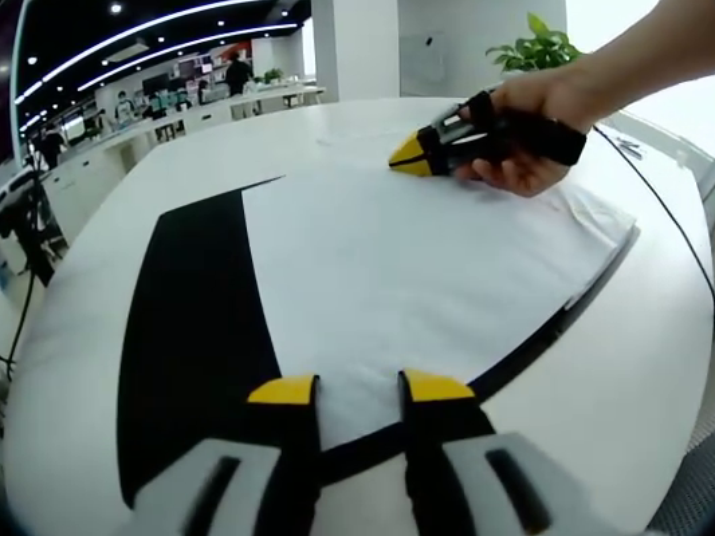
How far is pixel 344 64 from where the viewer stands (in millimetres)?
2222

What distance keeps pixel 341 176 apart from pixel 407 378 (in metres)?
0.251

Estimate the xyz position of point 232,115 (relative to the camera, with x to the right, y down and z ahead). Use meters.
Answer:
(-1.010, -1.200, 1.862)

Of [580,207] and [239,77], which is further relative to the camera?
[239,77]

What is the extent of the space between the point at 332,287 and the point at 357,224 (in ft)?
0.238

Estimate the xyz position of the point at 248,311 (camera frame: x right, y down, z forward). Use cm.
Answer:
(-6.7, 2.8, 16.5)

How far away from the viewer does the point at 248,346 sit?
0.145 meters

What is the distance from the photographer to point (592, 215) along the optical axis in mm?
208

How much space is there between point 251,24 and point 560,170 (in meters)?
7.316

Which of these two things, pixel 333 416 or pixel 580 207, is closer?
pixel 333 416

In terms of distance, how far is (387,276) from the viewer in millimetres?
177

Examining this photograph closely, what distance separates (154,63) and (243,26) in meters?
2.263

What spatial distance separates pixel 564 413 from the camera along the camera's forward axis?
9.8 cm

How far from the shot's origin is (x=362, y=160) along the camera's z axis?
337 mm

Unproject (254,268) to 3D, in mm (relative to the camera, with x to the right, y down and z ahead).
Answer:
(-75, 1, 196)

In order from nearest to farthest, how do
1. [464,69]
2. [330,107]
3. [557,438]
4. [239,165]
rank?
[557,438]
[239,165]
[330,107]
[464,69]

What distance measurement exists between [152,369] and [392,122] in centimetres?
61.9

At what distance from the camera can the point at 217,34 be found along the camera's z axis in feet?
13.634

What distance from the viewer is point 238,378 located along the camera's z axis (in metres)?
0.129

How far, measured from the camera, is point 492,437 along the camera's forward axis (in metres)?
0.062

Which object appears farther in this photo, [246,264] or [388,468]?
[246,264]

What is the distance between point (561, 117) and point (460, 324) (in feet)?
0.604

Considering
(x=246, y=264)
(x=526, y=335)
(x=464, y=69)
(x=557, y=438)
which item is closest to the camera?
(x=557, y=438)
